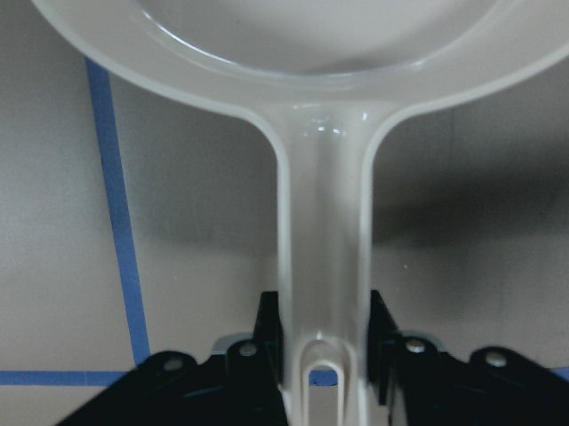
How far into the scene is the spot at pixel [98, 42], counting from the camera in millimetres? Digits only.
154
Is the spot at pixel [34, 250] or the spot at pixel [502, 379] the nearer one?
spot at pixel [502, 379]
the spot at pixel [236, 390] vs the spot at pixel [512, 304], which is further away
spot at pixel [512, 304]
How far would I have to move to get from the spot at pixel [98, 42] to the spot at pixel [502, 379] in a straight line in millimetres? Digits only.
169
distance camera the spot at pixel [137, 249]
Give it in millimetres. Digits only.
208
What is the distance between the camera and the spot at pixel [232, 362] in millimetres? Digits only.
103
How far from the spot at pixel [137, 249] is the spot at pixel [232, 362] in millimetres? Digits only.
124
